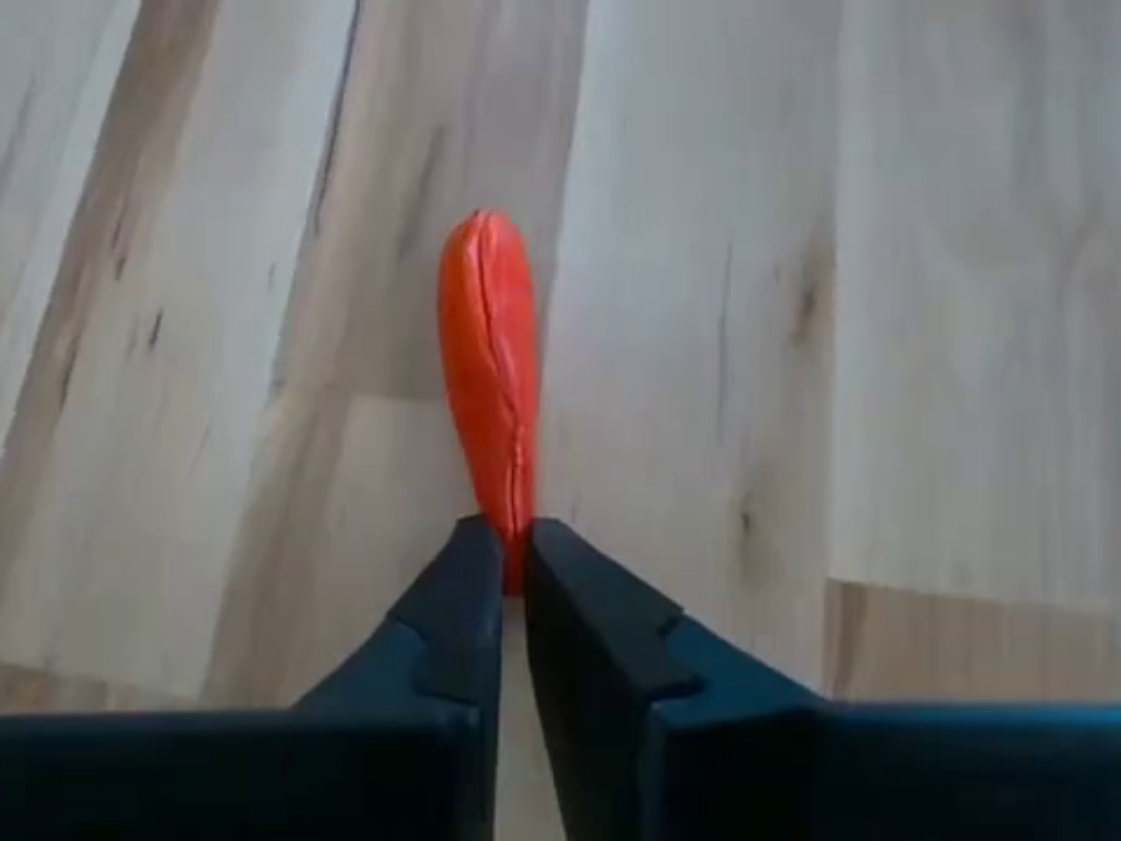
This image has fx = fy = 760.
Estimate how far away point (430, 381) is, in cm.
12.3
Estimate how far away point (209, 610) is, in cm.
11.8
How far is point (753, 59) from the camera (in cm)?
13.1
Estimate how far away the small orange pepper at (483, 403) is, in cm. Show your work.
Actual span ≈ 1.3 cm
Endpoints: (452, 405), (539, 401)
Span in pixels = sqrt((539 - 452)^2 + (405 - 401)^2) = 87 px
Distance = focal length * actual span / span in pixels = 760 * 1.3 / 87 = 11.4 cm
